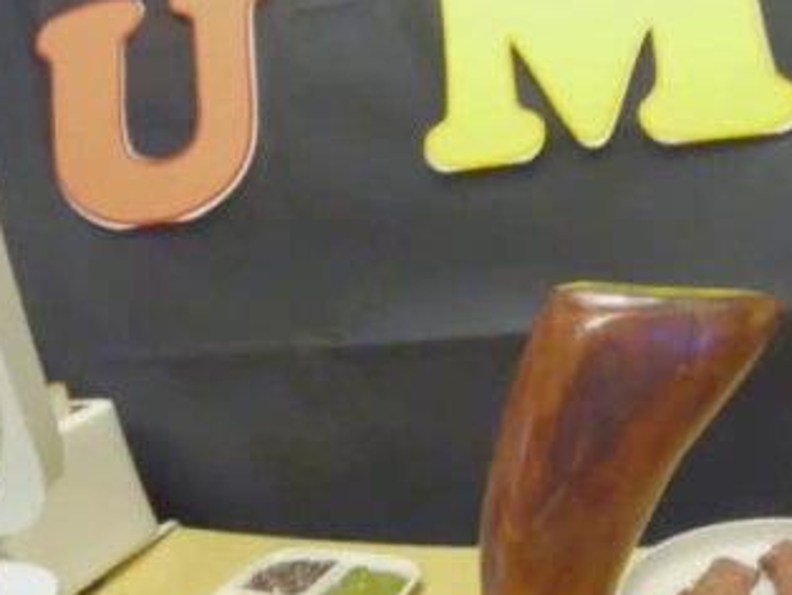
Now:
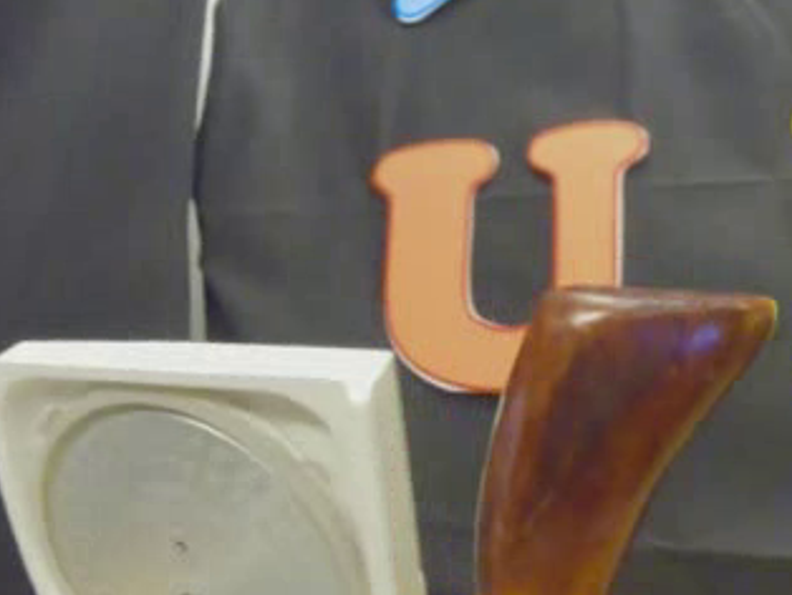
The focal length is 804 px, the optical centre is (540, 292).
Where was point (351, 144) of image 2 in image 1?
[17, 21]
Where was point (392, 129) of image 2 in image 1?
[51, 0]
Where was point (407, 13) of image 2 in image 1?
out of view
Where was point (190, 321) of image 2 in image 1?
out of view
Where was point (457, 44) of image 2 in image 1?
out of view
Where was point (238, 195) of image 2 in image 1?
out of view
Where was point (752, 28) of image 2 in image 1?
out of view
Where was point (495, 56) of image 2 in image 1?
out of view
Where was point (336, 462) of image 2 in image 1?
out of view
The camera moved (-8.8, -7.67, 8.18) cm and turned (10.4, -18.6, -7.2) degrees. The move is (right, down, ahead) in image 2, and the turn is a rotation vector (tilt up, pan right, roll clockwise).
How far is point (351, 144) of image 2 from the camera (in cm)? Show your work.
Match in image 1: (17, 21)
Lens distortion: too large to triangulate
Depth: about 95.1 cm
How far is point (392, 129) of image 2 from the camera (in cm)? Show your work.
Match in image 1: (51, 0)
Lens distortion: too large to triangulate
Depth: about 92.4 cm
